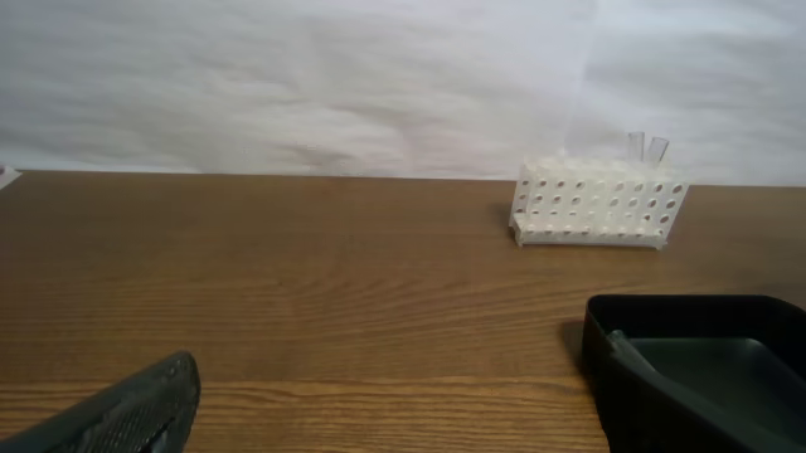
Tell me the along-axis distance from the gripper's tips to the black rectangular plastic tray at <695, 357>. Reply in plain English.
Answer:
Only counting the approach direction, the black rectangular plastic tray at <695, 357> is forward of the fingertip plane by 7.6 in.
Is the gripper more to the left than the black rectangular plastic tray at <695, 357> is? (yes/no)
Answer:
Yes
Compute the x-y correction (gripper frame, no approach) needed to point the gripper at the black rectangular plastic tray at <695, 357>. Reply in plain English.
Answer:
The in-plane displacement from the gripper axis to the black rectangular plastic tray at <695, 357> amounts to 9.3 in right and 6.7 in down.
